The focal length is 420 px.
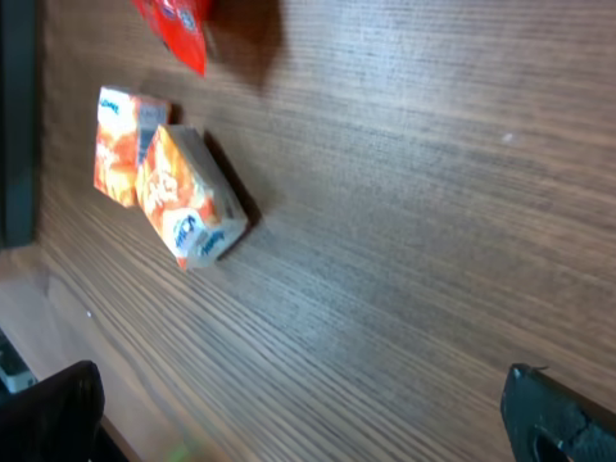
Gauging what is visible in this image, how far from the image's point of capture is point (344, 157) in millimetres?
196

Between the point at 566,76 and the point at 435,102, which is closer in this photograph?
the point at 566,76

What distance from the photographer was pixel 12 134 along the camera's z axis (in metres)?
0.42

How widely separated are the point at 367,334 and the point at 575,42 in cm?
14.2

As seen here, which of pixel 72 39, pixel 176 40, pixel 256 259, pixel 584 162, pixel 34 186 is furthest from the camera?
pixel 34 186

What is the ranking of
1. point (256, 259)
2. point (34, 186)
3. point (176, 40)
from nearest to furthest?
point (176, 40)
point (256, 259)
point (34, 186)

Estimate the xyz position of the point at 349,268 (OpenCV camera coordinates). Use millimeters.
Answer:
(20, 18, 203)

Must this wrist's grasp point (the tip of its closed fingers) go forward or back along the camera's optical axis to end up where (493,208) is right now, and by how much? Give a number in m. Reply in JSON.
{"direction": "forward", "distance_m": 0.063}

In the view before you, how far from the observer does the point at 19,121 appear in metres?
0.42

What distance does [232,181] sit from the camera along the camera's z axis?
0.811 ft

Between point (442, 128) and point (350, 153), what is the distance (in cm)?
4.4

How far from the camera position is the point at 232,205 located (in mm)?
233

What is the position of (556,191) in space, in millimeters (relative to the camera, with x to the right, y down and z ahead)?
(86, -14, 144)

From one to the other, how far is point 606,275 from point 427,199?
67mm

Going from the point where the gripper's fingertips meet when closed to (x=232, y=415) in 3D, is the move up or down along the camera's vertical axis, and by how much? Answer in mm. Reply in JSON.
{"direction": "down", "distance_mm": 88}

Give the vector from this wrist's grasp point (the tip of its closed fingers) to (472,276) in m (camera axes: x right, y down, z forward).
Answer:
(0.067, -0.017, 0.071)

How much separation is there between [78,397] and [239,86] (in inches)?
7.45

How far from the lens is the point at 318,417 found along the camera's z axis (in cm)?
22.7

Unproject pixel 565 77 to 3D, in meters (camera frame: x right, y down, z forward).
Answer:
(0.086, -0.051, 0.138)

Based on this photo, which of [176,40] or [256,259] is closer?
[176,40]

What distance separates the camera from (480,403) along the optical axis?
170 mm

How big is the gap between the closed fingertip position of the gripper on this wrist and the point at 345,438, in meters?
0.14

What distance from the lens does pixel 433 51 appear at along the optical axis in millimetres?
164

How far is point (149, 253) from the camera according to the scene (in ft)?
1.04

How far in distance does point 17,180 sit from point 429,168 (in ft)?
1.47

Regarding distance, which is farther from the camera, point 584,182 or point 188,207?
point 188,207

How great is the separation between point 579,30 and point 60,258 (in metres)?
0.47
